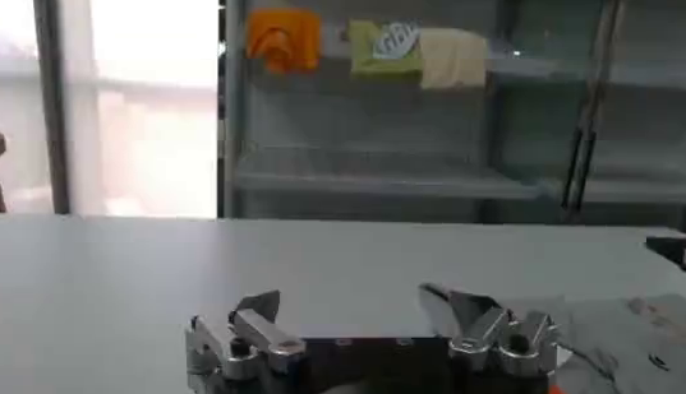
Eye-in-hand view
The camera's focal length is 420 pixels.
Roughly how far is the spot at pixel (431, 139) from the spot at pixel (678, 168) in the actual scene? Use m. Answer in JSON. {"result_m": 1.13}
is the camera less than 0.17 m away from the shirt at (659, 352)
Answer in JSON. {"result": false}
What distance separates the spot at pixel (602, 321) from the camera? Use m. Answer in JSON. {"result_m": 0.40}
